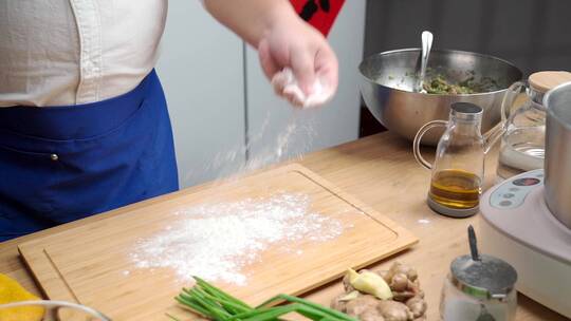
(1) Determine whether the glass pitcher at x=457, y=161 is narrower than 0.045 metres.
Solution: no
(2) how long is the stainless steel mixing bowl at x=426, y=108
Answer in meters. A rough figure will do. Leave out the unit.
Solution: 0.3
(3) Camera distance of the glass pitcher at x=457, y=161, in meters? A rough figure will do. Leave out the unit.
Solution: 1.5
